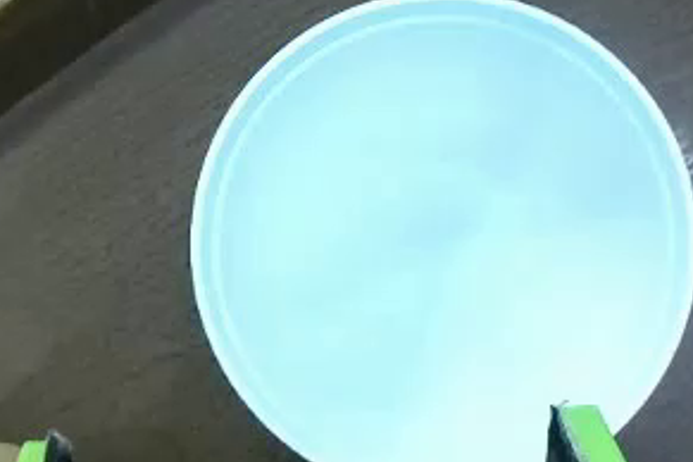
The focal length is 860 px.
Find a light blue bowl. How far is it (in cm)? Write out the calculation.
Pixel: (444, 239)
Opposite edges: (231, 381), (653, 104)
Size in pixels = sqrt((653 - 231)^2 + (381 - 104)^2) = 505 px
Real size: about 11.3 cm
Distance from the camera = focal length * real size / size in pixels = 860 * 11.3 / 505 = 19.2 cm
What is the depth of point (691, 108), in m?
0.243
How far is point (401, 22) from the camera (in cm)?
19.8
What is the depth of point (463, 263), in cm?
18.8
